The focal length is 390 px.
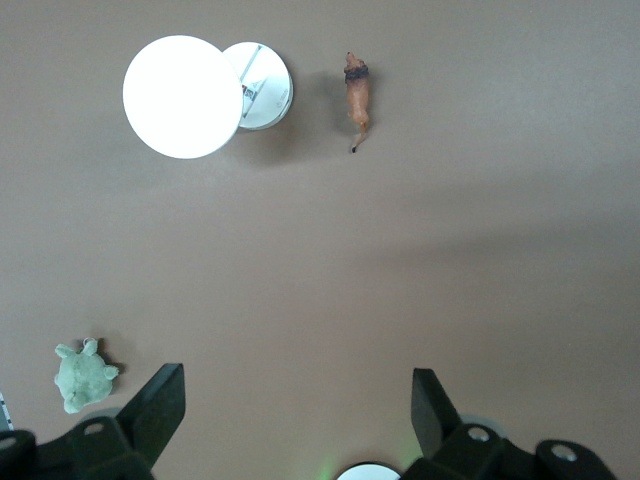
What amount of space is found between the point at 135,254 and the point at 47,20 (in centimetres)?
37.4

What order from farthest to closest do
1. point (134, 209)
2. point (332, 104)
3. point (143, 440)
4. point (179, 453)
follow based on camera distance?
point (179, 453) → point (134, 209) → point (332, 104) → point (143, 440)

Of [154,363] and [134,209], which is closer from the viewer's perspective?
[134,209]

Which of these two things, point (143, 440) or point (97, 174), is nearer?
point (143, 440)

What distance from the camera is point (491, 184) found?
0.604 m

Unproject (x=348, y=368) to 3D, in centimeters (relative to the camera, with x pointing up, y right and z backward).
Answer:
(-21.8, 4.4, -67.8)

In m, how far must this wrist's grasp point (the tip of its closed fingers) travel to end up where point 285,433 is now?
0.621

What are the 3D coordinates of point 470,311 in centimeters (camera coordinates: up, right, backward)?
(-11.3, 24.7, -64.8)

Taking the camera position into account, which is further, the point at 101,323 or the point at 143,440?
the point at 101,323

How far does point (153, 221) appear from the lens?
0.639 metres

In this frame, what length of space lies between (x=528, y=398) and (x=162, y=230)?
69.4 cm

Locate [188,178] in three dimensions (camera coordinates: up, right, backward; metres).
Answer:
(0.106, -0.216, -0.622)

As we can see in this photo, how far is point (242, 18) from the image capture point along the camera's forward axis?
56.9cm

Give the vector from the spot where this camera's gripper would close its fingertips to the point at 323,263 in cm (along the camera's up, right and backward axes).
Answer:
(3.1, 1.1, -47.7)

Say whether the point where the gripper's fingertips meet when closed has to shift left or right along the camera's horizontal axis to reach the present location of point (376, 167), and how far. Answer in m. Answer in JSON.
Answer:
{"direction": "right", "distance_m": 0.094}

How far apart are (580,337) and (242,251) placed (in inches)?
23.12

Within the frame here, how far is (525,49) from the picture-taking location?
0.562 meters

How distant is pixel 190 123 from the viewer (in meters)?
0.386

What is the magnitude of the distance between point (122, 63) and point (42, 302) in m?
0.432

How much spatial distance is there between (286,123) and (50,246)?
45.4cm

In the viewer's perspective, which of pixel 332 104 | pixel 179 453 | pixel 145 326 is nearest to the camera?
pixel 332 104

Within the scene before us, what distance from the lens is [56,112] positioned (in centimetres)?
60.7

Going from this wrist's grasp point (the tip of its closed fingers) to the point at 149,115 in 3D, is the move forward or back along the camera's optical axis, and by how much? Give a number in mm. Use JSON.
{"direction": "forward", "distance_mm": 218}

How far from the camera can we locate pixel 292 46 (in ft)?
1.885

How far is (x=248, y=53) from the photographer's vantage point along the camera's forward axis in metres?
0.548

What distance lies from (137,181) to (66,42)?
0.747 feet

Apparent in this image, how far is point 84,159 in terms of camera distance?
621mm
